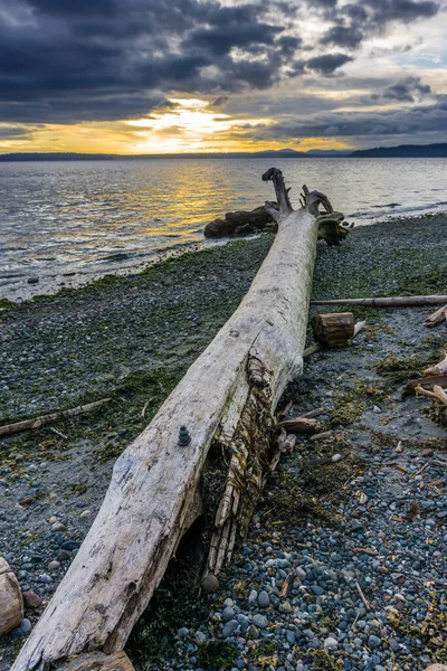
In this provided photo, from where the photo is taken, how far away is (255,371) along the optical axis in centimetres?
565

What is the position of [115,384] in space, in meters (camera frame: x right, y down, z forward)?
(-1.76, 0.79, 7.74)

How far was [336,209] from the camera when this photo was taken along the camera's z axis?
36.6m

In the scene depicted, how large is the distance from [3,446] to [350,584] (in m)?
4.61

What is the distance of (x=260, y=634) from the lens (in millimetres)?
3148

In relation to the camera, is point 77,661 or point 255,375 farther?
point 255,375

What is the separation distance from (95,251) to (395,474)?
20811 millimetres

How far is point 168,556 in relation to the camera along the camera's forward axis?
11.0 ft

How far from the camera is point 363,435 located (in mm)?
5477

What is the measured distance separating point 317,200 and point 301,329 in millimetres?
12437

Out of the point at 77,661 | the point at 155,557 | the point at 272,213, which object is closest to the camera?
the point at 77,661

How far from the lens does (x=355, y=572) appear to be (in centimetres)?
358

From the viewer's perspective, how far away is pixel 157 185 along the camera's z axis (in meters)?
75.8

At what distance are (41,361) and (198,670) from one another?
6.90 meters

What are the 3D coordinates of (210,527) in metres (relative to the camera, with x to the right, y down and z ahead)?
(-0.10, 1.56, 3.86)

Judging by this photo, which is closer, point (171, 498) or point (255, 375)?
point (171, 498)

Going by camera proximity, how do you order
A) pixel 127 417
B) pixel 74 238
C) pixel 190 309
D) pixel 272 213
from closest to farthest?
1. pixel 127 417
2. pixel 190 309
3. pixel 272 213
4. pixel 74 238

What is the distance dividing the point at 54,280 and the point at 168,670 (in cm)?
1630

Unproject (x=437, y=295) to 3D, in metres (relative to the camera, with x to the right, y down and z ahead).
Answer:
(4.54, -0.84, 10.09)

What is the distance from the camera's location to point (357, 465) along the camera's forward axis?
488 centimetres

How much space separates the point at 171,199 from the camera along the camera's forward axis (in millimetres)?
49656

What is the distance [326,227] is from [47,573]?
55.1ft
